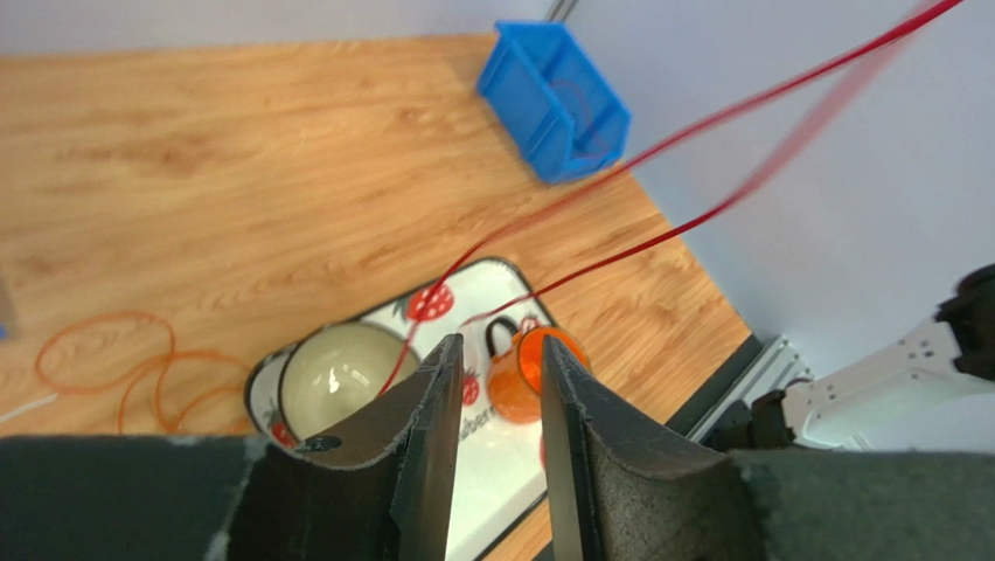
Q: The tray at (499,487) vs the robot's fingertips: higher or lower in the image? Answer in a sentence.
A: The tray at (499,487) is lower in the image.
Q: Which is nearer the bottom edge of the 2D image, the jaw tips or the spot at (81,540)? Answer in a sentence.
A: The spot at (81,540) is closer to the bottom edge than the jaw tips.
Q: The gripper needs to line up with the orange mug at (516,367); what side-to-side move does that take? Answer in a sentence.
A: The side-to-side move that centers the gripper on the orange mug at (516,367) is 0.4 inches right.
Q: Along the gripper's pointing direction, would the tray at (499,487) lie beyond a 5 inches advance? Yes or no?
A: No.
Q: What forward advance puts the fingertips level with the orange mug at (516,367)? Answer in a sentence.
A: The forward distance from the fingertips along the gripper's pointing direction to the orange mug at (516,367) is 7.0 inches.
